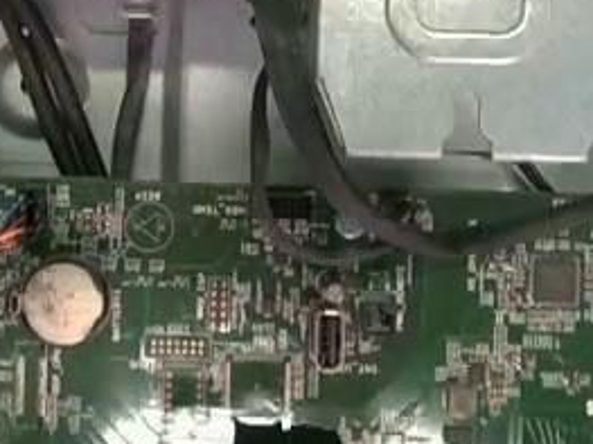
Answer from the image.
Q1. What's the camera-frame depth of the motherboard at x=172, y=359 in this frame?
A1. 229 millimeters

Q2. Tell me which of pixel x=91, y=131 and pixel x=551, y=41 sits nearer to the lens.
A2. Pixel x=551, y=41

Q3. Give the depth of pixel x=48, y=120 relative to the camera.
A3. 230 millimeters

